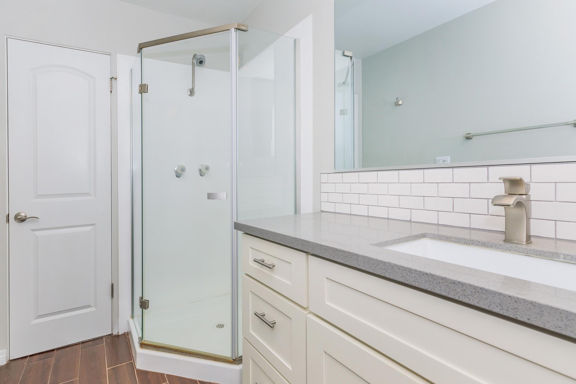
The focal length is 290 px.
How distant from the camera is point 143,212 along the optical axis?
6.36ft

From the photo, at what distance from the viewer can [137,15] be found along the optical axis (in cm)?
223

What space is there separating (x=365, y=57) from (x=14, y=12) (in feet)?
7.32

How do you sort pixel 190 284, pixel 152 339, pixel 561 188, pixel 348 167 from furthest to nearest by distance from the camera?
pixel 190 284
pixel 152 339
pixel 348 167
pixel 561 188

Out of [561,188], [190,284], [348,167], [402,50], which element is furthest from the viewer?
[190,284]

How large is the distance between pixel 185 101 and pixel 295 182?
3.00 feet

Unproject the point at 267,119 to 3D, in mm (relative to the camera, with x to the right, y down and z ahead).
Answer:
(-120, -419, 1671)

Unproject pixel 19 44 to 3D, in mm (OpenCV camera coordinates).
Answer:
(-1729, -949, 1861)

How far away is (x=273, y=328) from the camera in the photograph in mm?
1010

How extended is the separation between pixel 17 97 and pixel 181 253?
4.75 ft

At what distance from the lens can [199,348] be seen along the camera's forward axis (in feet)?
5.44

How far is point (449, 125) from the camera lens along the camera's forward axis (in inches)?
42.1

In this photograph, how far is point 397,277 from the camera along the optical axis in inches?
22.9

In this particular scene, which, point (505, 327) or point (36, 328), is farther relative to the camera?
point (36, 328)

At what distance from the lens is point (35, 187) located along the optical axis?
75.4 inches

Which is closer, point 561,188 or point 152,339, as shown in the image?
point 561,188

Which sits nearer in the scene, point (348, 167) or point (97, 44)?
point (348, 167)

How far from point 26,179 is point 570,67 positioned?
2.72 meters

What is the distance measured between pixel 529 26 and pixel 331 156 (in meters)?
0.93

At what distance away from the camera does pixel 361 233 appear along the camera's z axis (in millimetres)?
939

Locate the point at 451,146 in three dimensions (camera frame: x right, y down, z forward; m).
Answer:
(0.60, -0.17, 1.06)

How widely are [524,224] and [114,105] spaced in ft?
8.06

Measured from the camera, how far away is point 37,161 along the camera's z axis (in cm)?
192
